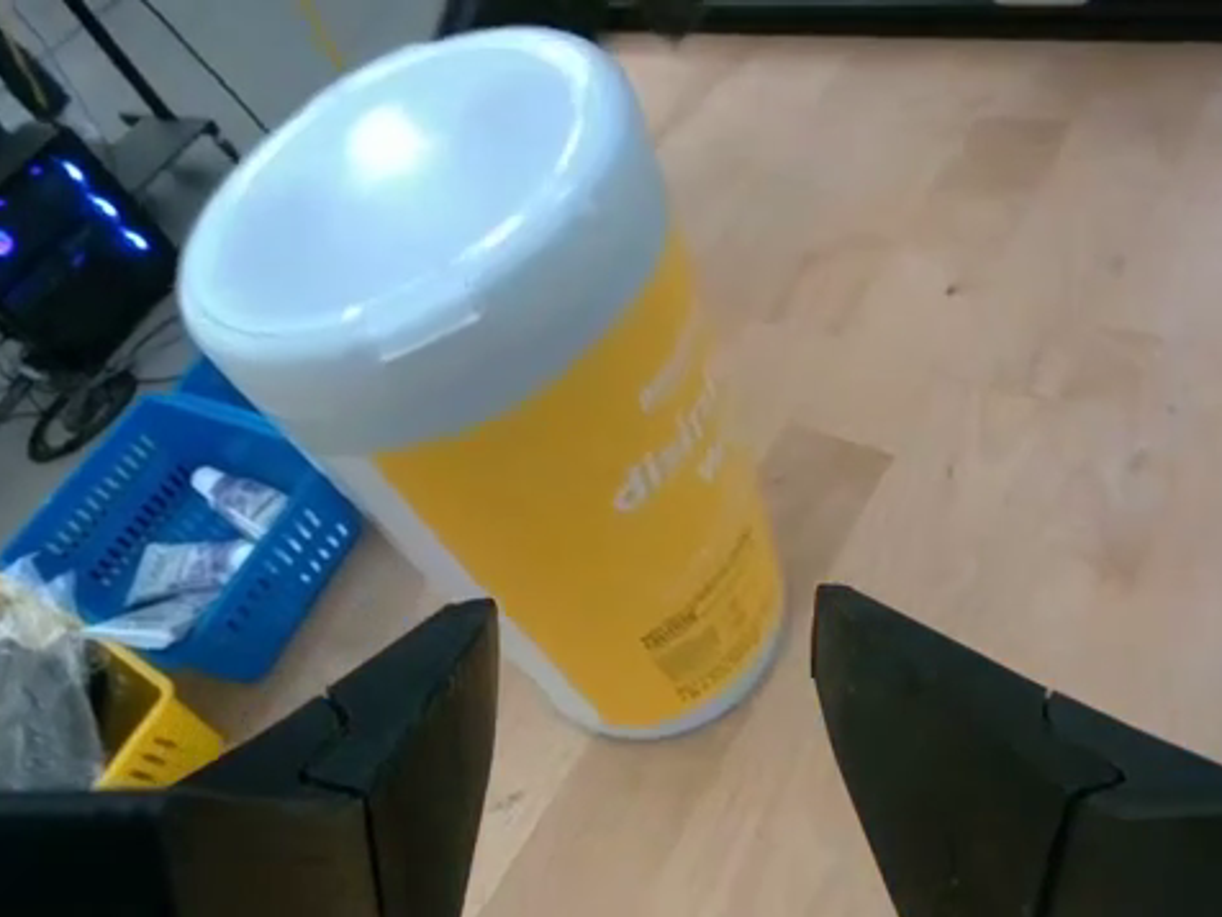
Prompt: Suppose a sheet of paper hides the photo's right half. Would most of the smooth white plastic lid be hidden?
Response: no

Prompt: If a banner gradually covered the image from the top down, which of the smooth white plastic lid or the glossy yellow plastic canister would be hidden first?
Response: the smooth white plastic lid

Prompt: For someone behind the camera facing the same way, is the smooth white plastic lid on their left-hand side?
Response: yes

